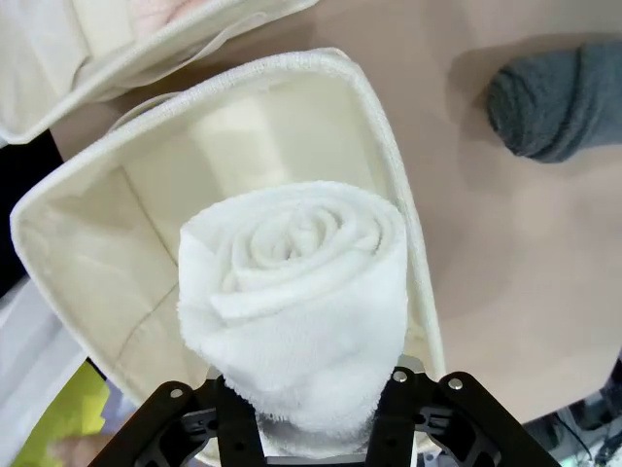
Measure the straight-line distance from the surface at [196, 259] to the surface at [173, 224]. Answer in a sentence.
The actual distance between the surface at [196, 259] and the surface at [173, 224] is close to 21.4 cm.
Give the depth of the surface at [386, 151] relative to the camera. Answer in a sentence.
The surface at [386, 151] is at a depth of 12.8 cm.
How far from the camera would you say the surface at [44, 314] is? Answer in a sentence.
The photo places the surface at [44, 314] at a depth of 28.8 cm.
how far away is the surface at [241, 354] from the camera in this shot
Answer in a sentence.
The camera depth at the surface at [241, 354] is 8.7 cm.
Estimate the real-world distance between the surface at [537, 396] and the surface at [44, 314]. Answer in a sentence.
The distance from the surface at [537, 396] to the surface at [44, 314] is 65.4 cm.
Guess how far the surface at [196, 259] is from the lens. Answer in a sentence.
Relative to the camera, the surface at [196, 259] sits at a depth of 10.5 cm.
